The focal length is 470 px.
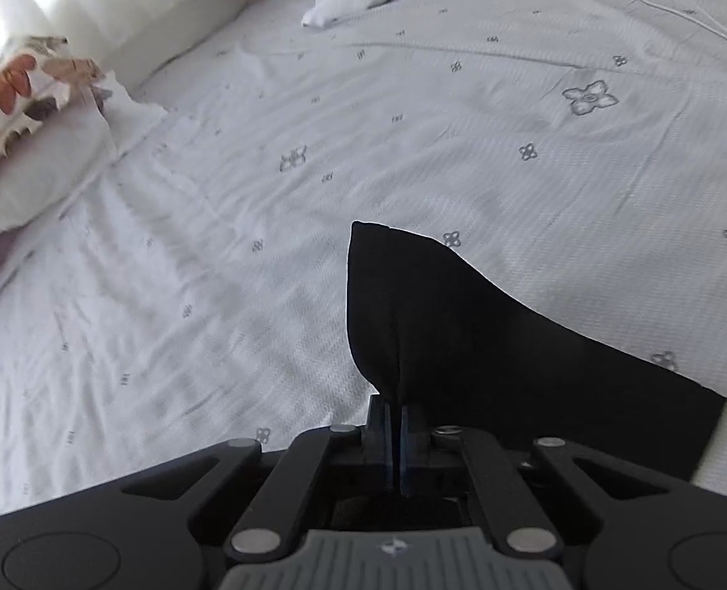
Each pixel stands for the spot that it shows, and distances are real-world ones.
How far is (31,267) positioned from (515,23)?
2.745 ft

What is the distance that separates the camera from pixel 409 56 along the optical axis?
1.497ft

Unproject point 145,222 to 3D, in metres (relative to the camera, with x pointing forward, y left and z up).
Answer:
(0.527, 0.265, 0.087)

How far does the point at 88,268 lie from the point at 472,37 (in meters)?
0.534

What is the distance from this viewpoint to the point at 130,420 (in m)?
0.326

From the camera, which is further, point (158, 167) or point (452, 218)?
point (158, 167)

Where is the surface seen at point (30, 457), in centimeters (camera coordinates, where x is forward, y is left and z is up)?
(36.8, 33.8, -16.2)

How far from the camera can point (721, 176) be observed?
0.206 metres

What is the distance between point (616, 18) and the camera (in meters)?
0.335

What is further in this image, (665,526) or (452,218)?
(452,218)

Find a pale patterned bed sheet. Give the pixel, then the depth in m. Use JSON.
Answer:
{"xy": [527, 110], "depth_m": 0.317}

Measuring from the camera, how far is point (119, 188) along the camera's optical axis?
66.2cm

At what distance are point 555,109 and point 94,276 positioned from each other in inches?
20.77

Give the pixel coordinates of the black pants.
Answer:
[465,319]

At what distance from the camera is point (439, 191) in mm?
312

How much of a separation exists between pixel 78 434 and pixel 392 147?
36.4 cm

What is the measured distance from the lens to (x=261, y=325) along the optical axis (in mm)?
319

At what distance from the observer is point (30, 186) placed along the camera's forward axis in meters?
0.749

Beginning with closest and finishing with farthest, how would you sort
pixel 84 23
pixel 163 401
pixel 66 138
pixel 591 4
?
pixel 163 401
pixel 591 4
pixel 66 138
pixel 84 23
